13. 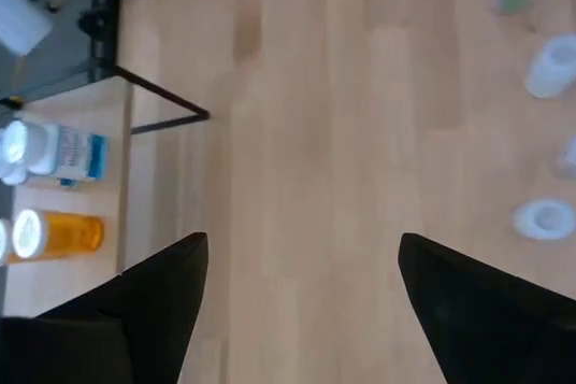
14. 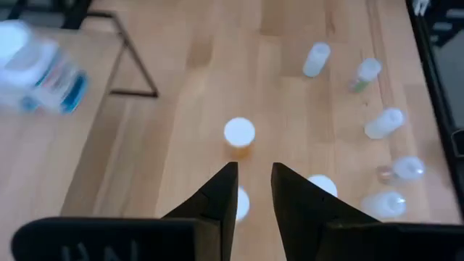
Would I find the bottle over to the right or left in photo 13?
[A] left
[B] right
A
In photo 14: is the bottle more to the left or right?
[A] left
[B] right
B
